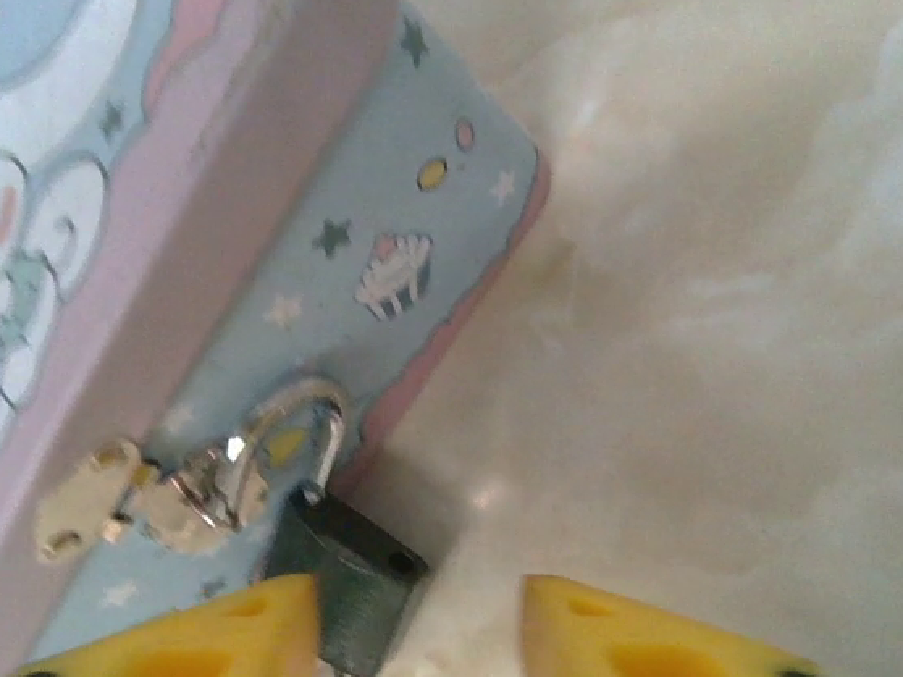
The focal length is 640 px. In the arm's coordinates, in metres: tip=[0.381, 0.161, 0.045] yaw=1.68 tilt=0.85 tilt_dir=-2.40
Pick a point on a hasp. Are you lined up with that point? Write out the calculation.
Hasp: at (141, 498)
Spot straight below the gripper: (519, 581)
Error right in the image ≈ -0.038 m
Error up in the image ≈ 0.016 m
Image right, in the arm's axes = (cos(yaw), sin(yaw)) = (cos(1.68), sin(1.68)) = (-0.109, 0.994)
Image up, in the arm's axes = (-sin(yaw), cos(yaw)) = (-0.994, -0.109)
Move = error right × image right + error up × image up = -0.038 × (-0.109, 0.994) + 0.016 × (-0.994, -0.109) = (-0.012, -0.040) m
Goal = tip + move = (0.381, 0.161) + (-0.012, -0.040) = (0.369, 0.121) m
Length of the move = √((-0.012)² + (-0.040)²) = 0.042 m
Lined up (within 0.02 m)? 0.042 ≥ 0.02, so no
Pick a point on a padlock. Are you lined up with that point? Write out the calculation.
Padlock: at (346, 580)
Spot straight below the gripper: (519, 581)
Error right in the image ≈ -0.025 m
Error up in the image ≈ 0.001 m
Image right, in the arm's axes = (cos(yaw), sin(yaw)) = (cos(1.68), sin(1.68)) = (-0.109, 0.994)
Image up, in the arm's axes = (-sin(yaw), cos(yaw)) = (-0.994, -0.109)
Move = error right × image right + error up × image up = -0.025 × (-0.109, 0.994) + 0.001 × (-0.994, -0.109) = (0.002, -0.025) m
Goal = tip + move = (0.381, 0.161) + (0.002, -0.025) = (0.383, 0.136) m
Length of the move = √(0.002² + (-0.025)²) = 0.025 m
Lined up (within 0.02 m)? 0.025 ≥ 0.02, so no
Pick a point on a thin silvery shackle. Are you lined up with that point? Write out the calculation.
Thin silvery shackle: at (291, 432)
Spot straight below the gripper: (519, 581)
Error right in the image ≈ -0.027 m
Error up in the image ≈ 0.027 m
Image right, in the arm's axes = (cos(yaw), sin(yaw)) = (cos(1.68), sin(1.68)) = (-0.109, 0.994)
Image up, in the arm's axes = (-sin(yaw), cos(yaw)) = (-0.994, -0.109)
Move = error right × image right + error up × image up = -0.027 × (-0.109, 0.994) + 0.027 × (-0.994, -0.109) = (-0.024, -0.030) m
Goal = tip + move = (0.381, 0.161) + (-0.024, -0.030) = (0.357, 0.131) m
Length of the move = √((-0.024)² + (-0.030)²) = 0.038 m
Lined up (within 0.02 m)? 0.038 ≥ 0.02, so no
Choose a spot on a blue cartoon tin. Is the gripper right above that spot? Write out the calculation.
Blue cartoon tin: at (359, 280)
Spot straight below the gripper: (519, 581)
Error right in the image ≈ -0.008 m
Error up in the image ≈ 0.050 m
Image right, in the arm's axes = (cos(yaw), sin(yaw)) = (cos(1.68), sin(1.68)) = (-0.109, 0.994)
Image up, in the arm's axes = (-sin(yaw), cos(yaw)) = (-0.994, -0.109)
Move = error right × image right + error up × image up = -0.008 × (-0.109, 0.994) + 0.050 × (-0.994, -0.109) = (-0.049, -0.013) m
Goal = tip + move = (0.381, 0.161) + (-0.049, -0.013) = (0.332, 0.148) m
Length of the move = √((-0.049)² + (-0.013)²) = 0.051 m
Lined up (within 0.02 m)? 0.051 ≥ 0.02, so no
